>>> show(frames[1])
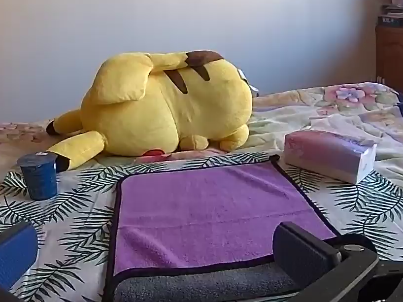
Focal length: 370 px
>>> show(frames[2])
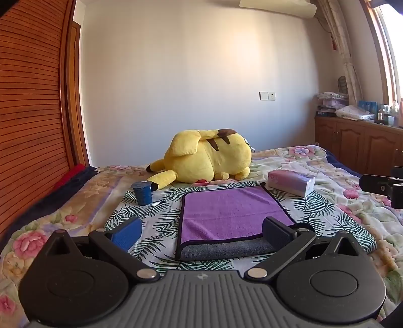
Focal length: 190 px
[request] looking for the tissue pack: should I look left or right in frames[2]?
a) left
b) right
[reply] b) right
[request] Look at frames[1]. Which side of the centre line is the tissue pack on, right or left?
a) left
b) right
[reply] b) right
